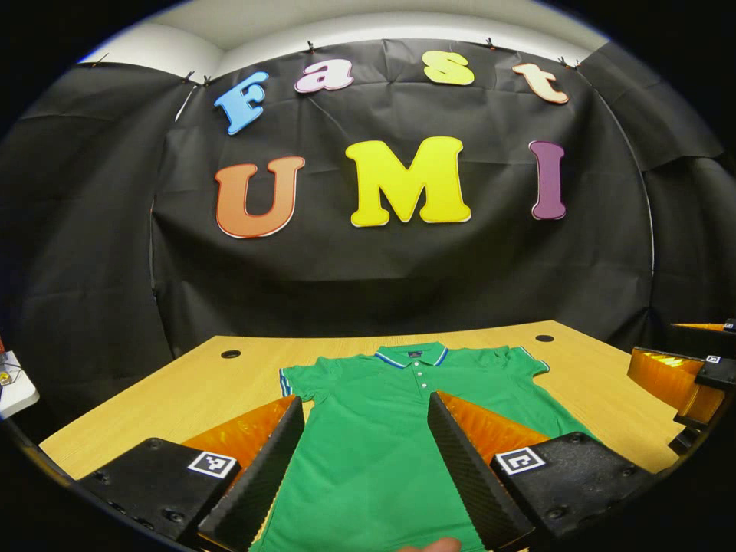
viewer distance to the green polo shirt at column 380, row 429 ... 28.0 cm
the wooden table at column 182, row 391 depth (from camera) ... 31.9 cm
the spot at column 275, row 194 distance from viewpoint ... 68.4 cm
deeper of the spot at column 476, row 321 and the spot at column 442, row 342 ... the spot at column 476, row 321
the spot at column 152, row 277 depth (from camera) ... 61.0 cm
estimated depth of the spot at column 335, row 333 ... 73.5 cm
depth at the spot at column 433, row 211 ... 65.1 cm
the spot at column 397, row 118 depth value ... 60.2 cm
